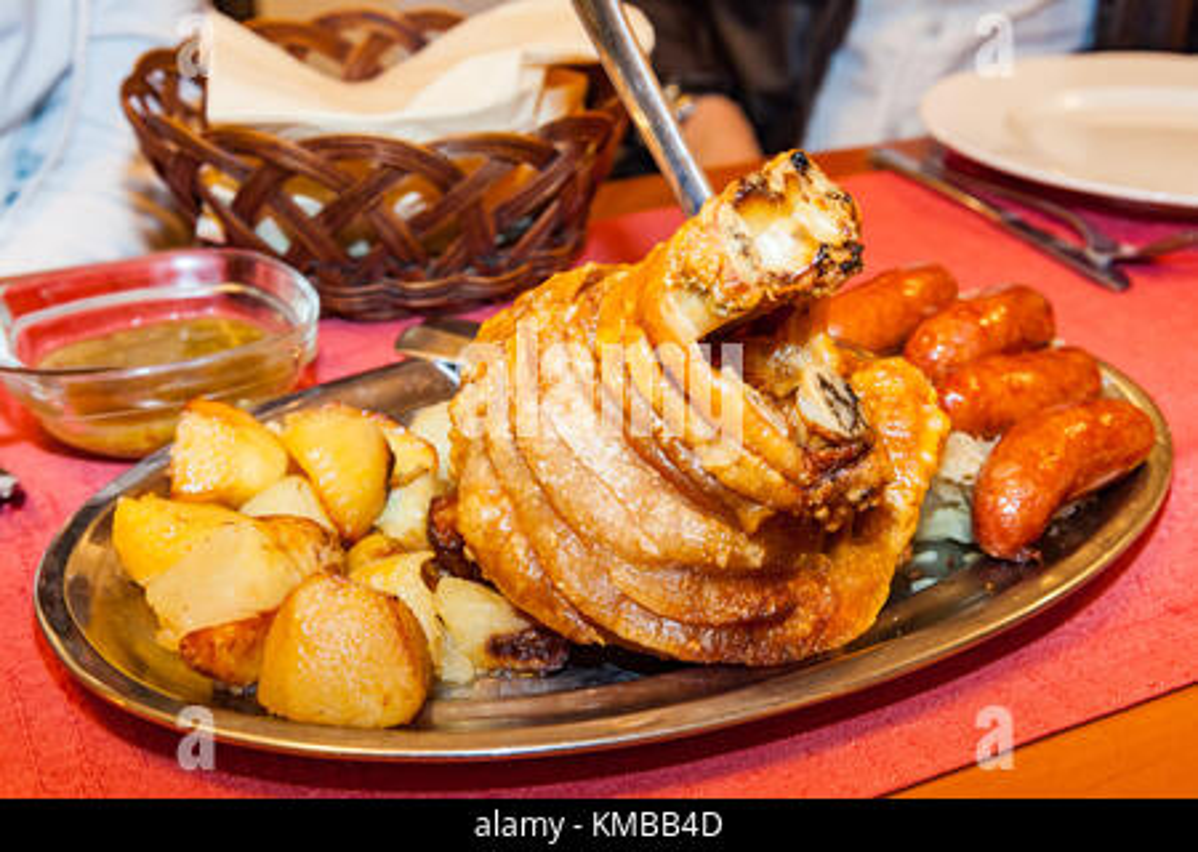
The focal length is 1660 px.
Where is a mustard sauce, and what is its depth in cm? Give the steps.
Position in the image: (155, 344)
Edges: (38, 363), (264, 331)
Apparent span = √((264 − 38)² + (363 − 331)²) = 228 px
Physical span ≈ 9.9 cm
Distance from the camera = focal length × physical span ÷ apparent span = 1660 × 9.9 ÷ 228 = 72.1 cm
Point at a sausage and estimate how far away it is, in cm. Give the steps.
Position in the image: (1052, 469)
Edges: (975, 531), (1138, 408)
Apparent span = √((1138 − 975)² + (531 − 408)²) = 204 px
Physical span ≈ 7.3 cm
Distance from the camera = focal length × physical span ÷ apparent span = 1660 × 7.3 ÷ 204 = 59.4 cm
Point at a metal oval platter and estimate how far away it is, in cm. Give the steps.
Position in the image: (595, 680)
Edges: (59, 656), (1138, 536)
Apparent span = √((1138 − 59)² + (656 − 536)²) = 1086 px
Physical span ≈ 35.5 cm
Distance from the camera = focal length × physical span ÷ apparent span = 1660 × 35.5 ÷ 1086 = 54.3 cm
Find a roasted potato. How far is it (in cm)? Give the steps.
Position in the image: (344, 656)
Edges: (264, 648), (429, 669)
Apparent span = √((429 − 264)² + (669 − 648)²) = 166 px
Physical span ≈ 5.3 cm
Distance from the camera = focal length × physical span ÷ apparent span = 1660 × 5.3 ÷ 166 = 53.0 cm
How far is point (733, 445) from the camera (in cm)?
50.9
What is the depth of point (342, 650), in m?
0.523
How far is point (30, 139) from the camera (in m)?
0.993
